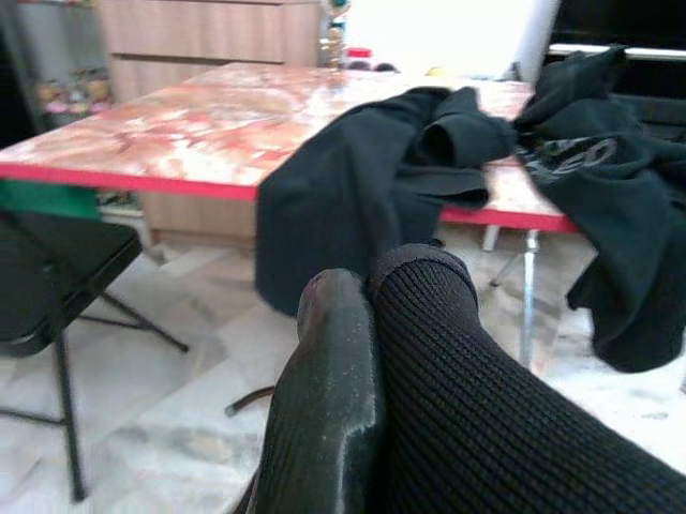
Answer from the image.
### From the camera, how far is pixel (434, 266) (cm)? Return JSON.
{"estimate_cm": 8.5}

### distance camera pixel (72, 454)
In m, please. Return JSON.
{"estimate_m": 0.811}

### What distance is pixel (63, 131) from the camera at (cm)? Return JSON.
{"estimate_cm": 56.8}

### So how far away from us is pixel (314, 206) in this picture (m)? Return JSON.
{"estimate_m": 0.426}

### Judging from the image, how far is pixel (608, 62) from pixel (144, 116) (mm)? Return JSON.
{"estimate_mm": 629}

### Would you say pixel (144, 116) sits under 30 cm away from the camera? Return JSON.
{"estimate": false}

